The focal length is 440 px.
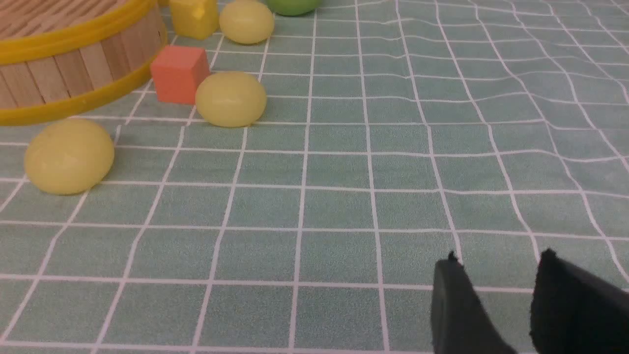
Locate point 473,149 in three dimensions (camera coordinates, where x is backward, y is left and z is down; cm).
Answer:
(-33.0, -11.0, -2.6)

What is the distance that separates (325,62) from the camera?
0.432m

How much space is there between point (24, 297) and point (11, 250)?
4.2 centimetres

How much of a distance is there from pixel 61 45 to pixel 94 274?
7.35 inches

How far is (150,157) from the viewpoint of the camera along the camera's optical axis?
1.100 feet

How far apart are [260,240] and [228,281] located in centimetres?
3.3

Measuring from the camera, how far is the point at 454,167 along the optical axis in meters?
0.316

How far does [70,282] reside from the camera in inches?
10.10

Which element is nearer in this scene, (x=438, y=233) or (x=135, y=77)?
(x=438, y=233)

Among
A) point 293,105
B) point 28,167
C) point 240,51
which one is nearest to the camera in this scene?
point 28,167

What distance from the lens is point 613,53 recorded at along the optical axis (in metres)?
0.428

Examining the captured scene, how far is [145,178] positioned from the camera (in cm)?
31.8

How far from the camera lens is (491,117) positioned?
35.9 cm

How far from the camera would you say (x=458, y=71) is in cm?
41.3

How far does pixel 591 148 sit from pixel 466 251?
146 millimetres

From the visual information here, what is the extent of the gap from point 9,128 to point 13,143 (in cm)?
1.9

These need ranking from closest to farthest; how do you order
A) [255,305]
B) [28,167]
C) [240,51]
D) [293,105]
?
1. [255,305]
2. [28,167]
3. [293,105]
4. [240,51]

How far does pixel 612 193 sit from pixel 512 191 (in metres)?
0.065

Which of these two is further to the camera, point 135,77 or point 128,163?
point 135,77

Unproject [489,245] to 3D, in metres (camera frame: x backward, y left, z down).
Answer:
(-0.265, -0.098, 0.036)

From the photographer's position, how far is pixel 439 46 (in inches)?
17.63

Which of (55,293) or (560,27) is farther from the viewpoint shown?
(560,27)

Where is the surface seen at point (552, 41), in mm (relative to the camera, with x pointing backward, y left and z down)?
(-447, -228, -143)
